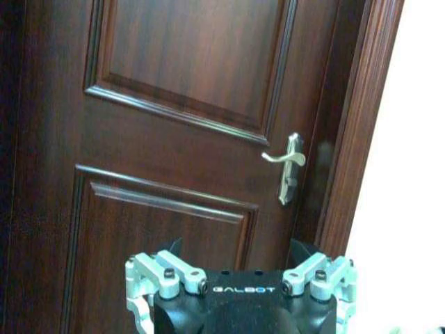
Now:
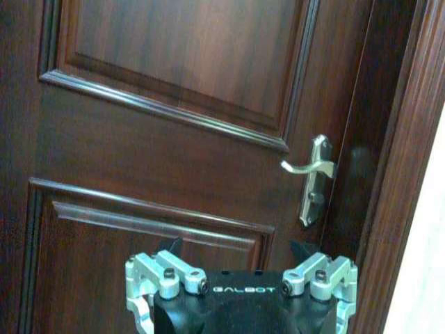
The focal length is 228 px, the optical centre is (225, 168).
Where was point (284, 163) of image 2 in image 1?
[264, 154]
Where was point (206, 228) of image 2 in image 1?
[205, 205]
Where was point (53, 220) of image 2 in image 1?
[91, 196]
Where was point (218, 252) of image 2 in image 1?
[215, 223]
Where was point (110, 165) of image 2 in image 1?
[134, 156]
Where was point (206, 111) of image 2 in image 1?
[205, 115]
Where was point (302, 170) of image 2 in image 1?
[278, 160]
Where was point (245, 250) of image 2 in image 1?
[235, 223]
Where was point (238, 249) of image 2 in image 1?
[230, 222]
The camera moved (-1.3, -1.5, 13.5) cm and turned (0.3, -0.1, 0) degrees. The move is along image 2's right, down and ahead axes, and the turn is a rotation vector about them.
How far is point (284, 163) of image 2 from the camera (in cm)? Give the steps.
Same point in image 1: (264, 154)
Lens distortion: small
Corrected for the turn = (264, 154) rotated by (-0.3, 0.1, 0) degrees = (264, 155)
Disparity in x = 264 - 284 = -20 px
Pixels from centre = 264 - 225 = 39 px
Depth = (focal length * move right - pixels from centre * move ahead) / disparity = (228 * (-1.3) - 39 * 13.5) / (-20) = (-296.4 - 526.5) / (-20) = -822.9 / (-20) = 41.1 cm
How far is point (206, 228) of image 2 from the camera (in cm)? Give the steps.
Same point in image 1: (205, 205)
Lens distortion: small, but non-square pixels can throw off triangulation
Depth by eye ~ 45.0 cm
